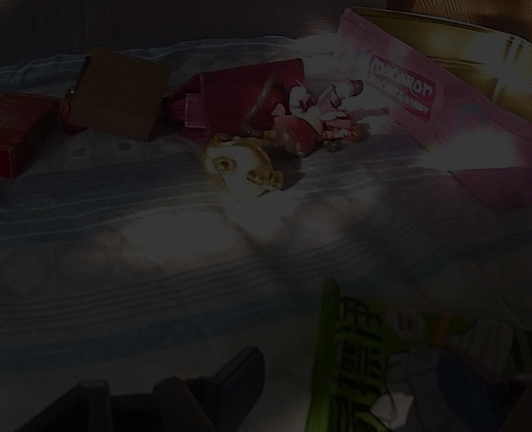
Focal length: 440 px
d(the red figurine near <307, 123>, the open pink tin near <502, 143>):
0.139 metres.
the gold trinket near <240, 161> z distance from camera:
0.250 metres.
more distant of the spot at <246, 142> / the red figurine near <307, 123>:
The red figurine near <307, 123>.
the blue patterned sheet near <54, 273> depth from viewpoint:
0.203 metres.
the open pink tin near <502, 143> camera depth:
0.268 metres.
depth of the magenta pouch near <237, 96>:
0.304 metres.
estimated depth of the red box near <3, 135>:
0.262 metres.
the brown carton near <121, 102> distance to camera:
0.298 metres.
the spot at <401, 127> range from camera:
0.374 metres.
